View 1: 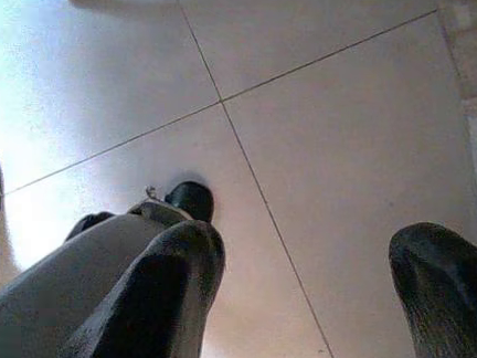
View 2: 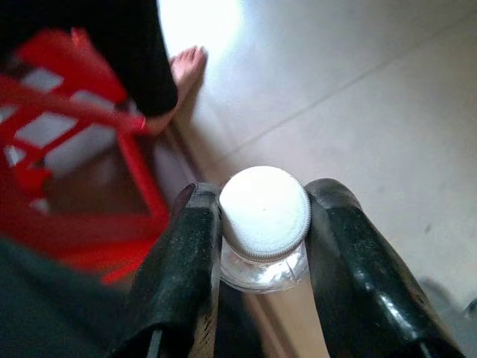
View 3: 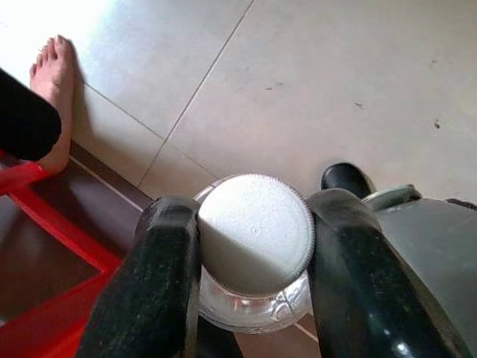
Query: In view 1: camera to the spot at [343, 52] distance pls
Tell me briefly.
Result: Somewhere near 0.632 m.
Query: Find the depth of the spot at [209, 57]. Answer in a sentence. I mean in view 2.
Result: The spot at [209, 57] sits about 0.741 m away.
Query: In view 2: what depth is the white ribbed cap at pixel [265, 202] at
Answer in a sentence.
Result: The white ribbed cap at pixel [265, 202] sits about 0.088 m away.
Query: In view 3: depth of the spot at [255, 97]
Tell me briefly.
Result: Estimated at 0.649 m.
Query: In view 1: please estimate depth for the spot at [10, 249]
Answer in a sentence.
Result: It's roughly 0.636 m from the lens.
